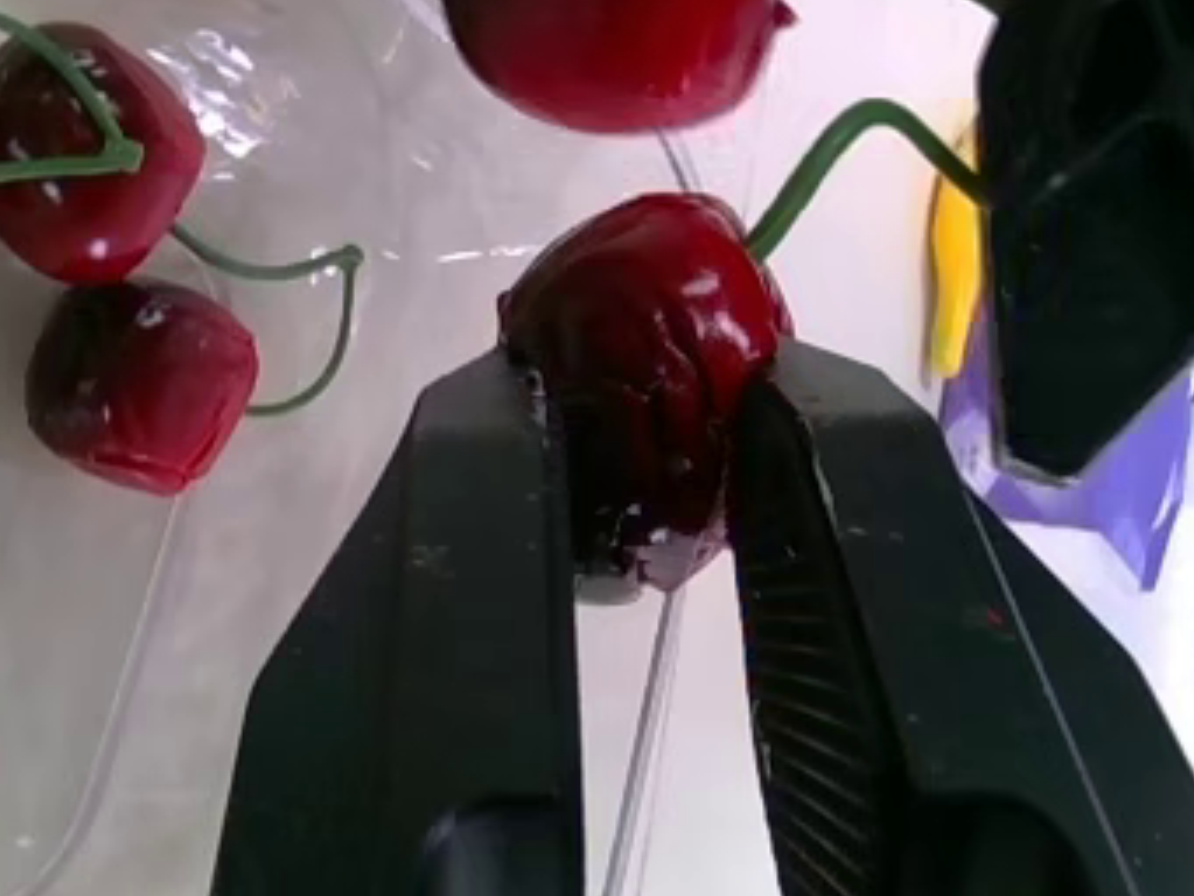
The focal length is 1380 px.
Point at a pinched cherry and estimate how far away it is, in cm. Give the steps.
Position in the image: (642, 341)
Edges: (604, 215), (720, 542)
Span in the image = sqrt((720 - 604)^2 + (542 - 215)^2) = 347 px
Actual span ≈ 2.4 cm
Distance = focal length * actual span / span in the image = 1380 * 2.4 / 347 = 9.5 cm
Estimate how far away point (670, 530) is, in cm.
9.4
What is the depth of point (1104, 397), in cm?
9.2
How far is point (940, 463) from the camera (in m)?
0.080
